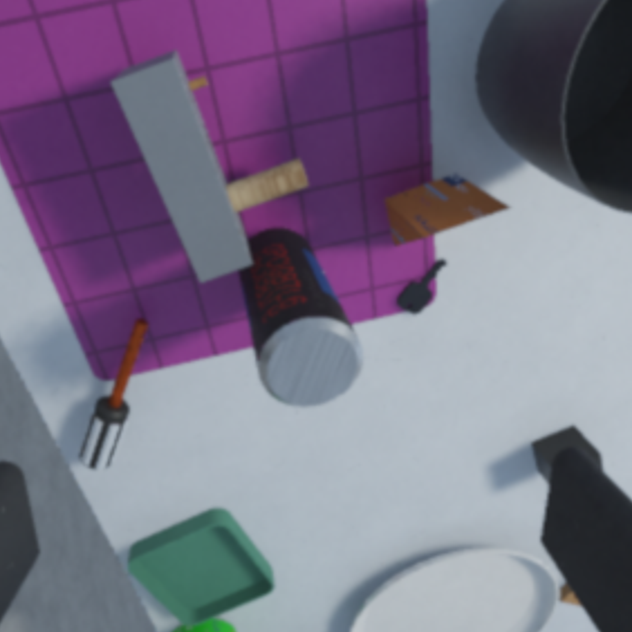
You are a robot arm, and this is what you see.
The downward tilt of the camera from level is 59 degrees.
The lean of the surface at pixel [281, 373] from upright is 89 degrees.
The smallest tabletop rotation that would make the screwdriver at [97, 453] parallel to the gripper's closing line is 66 degrees.
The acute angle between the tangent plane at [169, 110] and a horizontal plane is 0 degrees.
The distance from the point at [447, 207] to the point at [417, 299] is 9 centimeters.
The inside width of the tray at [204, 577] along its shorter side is 10 centimeters.
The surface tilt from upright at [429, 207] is 0 degrees.
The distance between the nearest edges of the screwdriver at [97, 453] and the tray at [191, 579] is 10 centimeters.
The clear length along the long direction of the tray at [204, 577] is 11 centimeters.
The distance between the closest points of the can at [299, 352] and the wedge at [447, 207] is 6 centimeters.
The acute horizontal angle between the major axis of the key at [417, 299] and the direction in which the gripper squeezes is 56 degrees.
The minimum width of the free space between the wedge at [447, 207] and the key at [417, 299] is 2 centimeters.
